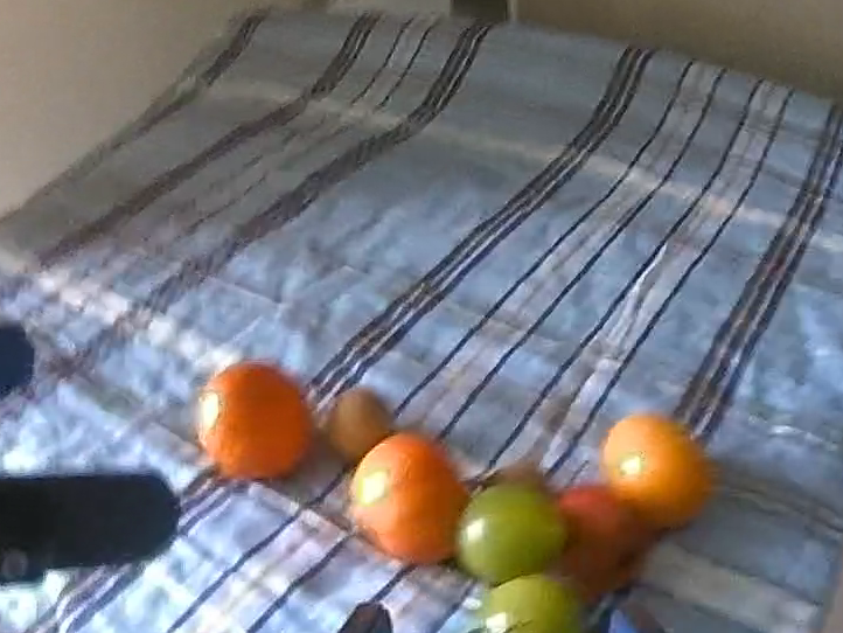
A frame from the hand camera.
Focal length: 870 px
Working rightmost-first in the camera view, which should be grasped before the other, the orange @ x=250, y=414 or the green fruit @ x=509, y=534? the green fruit
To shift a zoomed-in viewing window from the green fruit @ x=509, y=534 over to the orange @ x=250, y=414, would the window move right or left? left
